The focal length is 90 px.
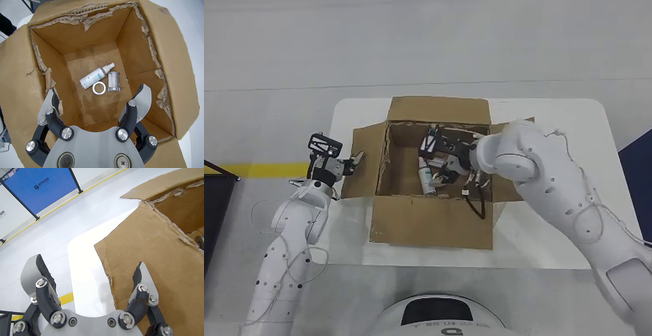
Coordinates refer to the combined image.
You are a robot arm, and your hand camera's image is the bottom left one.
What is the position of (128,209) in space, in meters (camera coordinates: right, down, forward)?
(0.405, -0.648, 1.491)

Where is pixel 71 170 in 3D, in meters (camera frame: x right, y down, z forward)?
(-0.710, -1.929, 2.108)

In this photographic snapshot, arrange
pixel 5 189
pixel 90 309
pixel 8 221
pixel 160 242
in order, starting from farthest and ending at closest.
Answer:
pixel 8 221 → pixel 5 189 → pixel 90 309 → pixel 160 242

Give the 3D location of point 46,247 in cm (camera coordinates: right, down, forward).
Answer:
(-102.4, -8.1, 159.3)

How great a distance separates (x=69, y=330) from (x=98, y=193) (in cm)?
246.9

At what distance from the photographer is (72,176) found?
2.198 meters

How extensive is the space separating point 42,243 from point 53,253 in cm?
52.0

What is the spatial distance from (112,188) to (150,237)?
2.332 metres

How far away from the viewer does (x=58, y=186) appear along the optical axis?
2220 millimetres

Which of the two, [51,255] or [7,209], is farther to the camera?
[7,209]

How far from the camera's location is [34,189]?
206.3 cm

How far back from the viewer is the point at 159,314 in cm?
7.5

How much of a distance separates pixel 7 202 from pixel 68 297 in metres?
2.819

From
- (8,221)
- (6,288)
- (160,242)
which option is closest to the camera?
(160,242)

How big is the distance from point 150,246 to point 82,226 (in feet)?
5.215

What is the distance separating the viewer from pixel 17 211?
2199 mm

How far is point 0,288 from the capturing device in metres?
1.352

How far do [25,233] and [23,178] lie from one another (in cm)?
124.9

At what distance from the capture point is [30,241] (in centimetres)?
190.0

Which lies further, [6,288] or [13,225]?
[13,225]

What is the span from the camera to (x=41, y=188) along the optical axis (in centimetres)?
210.6

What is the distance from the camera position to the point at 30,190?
2032mm
